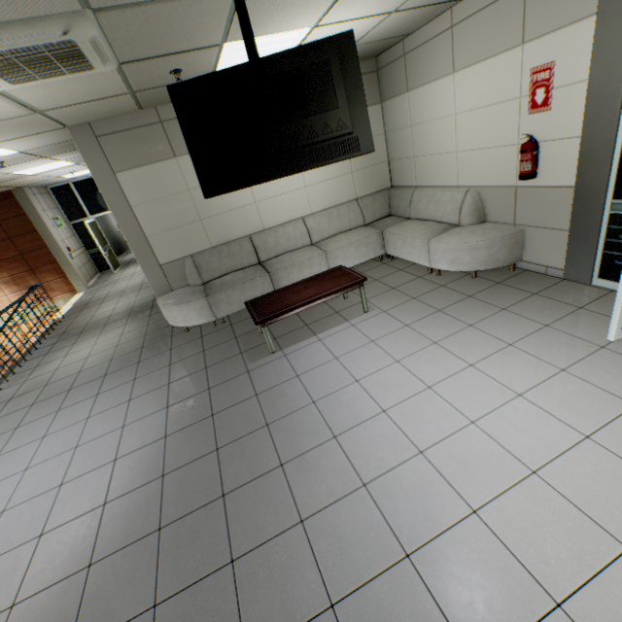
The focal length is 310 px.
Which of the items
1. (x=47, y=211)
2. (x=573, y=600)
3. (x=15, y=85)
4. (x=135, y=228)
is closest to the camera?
(x=573, y=600)

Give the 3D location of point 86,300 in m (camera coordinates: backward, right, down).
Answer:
(-9.04, -6.51, -0.30)

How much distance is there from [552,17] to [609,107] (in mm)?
1084

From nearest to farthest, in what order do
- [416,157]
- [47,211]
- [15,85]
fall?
[15,85] → [416,157] → [47,211]

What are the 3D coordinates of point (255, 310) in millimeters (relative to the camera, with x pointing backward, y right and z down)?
(-4133, -743, -6)

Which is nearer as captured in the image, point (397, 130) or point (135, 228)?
point (135, 228)

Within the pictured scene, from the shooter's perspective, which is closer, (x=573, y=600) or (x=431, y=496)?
(x=573, y=600)

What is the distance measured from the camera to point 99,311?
306 inches

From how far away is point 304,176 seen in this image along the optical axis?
575 cm

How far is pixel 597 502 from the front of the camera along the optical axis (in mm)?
1820

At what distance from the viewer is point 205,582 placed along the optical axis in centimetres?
197

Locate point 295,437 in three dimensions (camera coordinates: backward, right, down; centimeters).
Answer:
(-279, -14, 114)

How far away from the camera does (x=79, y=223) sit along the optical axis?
11250mm

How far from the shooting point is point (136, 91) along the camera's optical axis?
12.3 feet

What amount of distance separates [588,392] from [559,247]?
7.17 feet

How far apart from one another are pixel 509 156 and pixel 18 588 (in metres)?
6.36

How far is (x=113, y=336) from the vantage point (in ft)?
19.8

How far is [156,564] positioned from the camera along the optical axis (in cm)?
214

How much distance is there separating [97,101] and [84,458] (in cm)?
403

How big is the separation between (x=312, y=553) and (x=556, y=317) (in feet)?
10.8

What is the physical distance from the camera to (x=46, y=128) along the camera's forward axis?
4.14 m

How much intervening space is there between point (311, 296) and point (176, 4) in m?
2.88

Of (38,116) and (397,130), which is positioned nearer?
(38,116)
